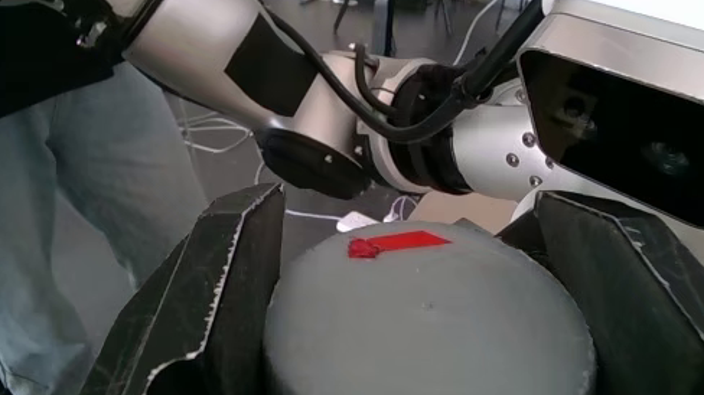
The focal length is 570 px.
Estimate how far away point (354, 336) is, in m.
0.075
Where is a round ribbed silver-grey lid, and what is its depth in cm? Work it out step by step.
Position in the image: (450, 349)
Endpoints: (266, 350), (592, 350)
Apparent size = 592 - 266 = 326 px
Real size ≈ 4.3 cm
Distance from the camera = focal length * real size / apparent size = 570 * 4.3 / 326 = 7.5 cm
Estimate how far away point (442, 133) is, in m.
0.253
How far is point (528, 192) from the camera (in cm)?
22.7
